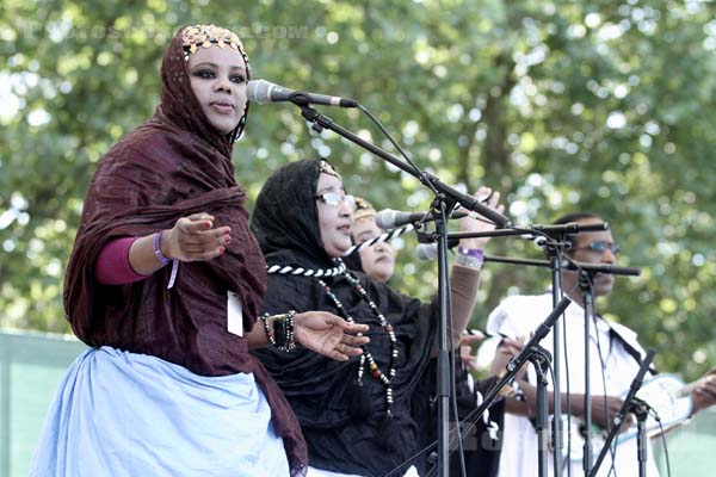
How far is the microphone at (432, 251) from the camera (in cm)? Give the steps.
Edge pixels: (415, 249), (457, 245)
True span across the line of sight ~ 14.7 cm
Apparent span = sqrt((457 - 415)**2 + (249 - 245)**2) = 42 px
Focal length ~ 2200 px
Distance = focal length * true span / apparent span = 2200 * 14.7 / 42 = 770.0 cm
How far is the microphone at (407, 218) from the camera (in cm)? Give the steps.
Edge pixels: (376, 223), (463, 209)
True span across the line of sight ~ 28.6 cm
Apparent span = sqrt((463 - 376)**2 + (223 - 209)**2) = 88 px
Distance = focal length * true span / apparent span = 2200 * 28.6 / 88 = 715.0 cm
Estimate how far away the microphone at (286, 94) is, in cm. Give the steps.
Edge pixels: (247, 96), (357, 101)
True span across the line of sight ~ 31.5 cm
Apparent span = sqrt((357 - 247)**2 + (101 - 96)**2) = 110 px
Distance = focal length * true span / apparent span = 2200 * 31.5 / 110 = 630.0 cm
